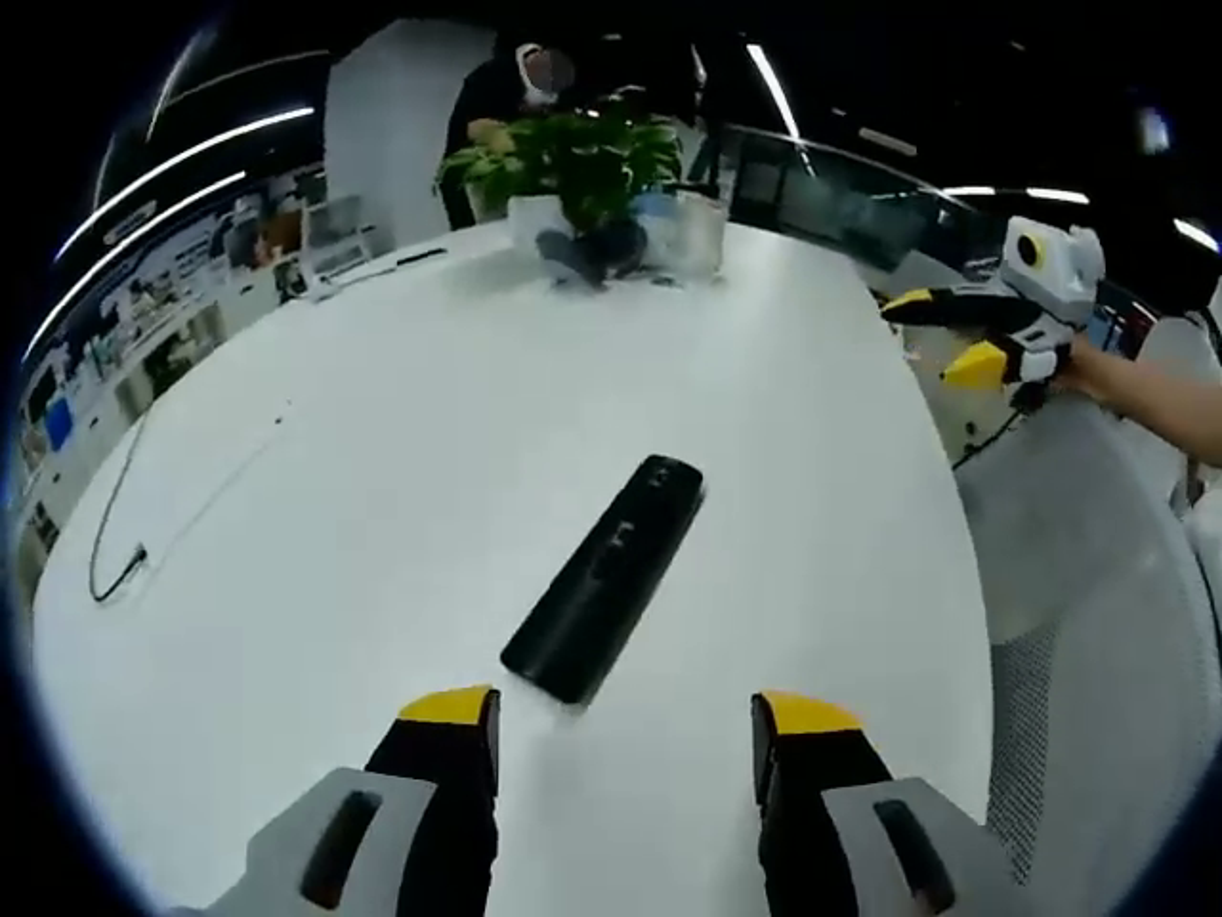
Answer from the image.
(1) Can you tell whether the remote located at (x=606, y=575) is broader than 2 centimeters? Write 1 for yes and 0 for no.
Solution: 1
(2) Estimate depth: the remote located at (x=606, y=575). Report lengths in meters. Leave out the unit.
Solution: 0.186
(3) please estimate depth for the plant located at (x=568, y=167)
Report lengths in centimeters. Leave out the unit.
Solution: 44.3
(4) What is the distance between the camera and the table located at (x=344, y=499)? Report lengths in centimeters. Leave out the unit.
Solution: 22.0
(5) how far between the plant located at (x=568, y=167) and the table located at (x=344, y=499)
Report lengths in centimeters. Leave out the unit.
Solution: 53.6
